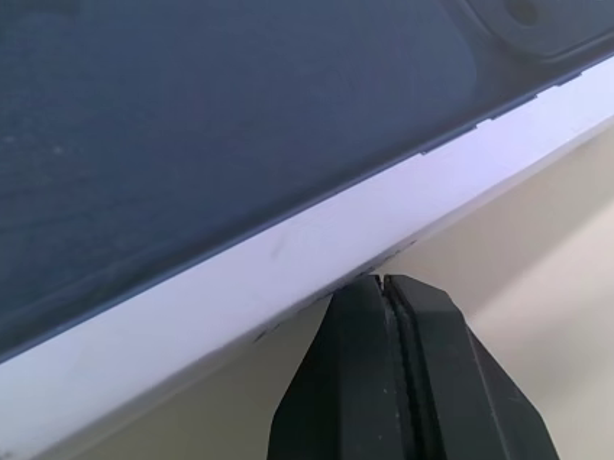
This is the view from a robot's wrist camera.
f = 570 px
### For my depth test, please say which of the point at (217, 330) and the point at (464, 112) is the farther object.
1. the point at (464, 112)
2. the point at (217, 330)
1.

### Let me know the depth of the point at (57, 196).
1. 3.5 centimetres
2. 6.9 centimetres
2.

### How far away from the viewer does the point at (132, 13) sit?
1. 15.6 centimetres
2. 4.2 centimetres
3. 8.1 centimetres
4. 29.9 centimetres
3.

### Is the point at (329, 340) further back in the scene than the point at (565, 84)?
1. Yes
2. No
2.

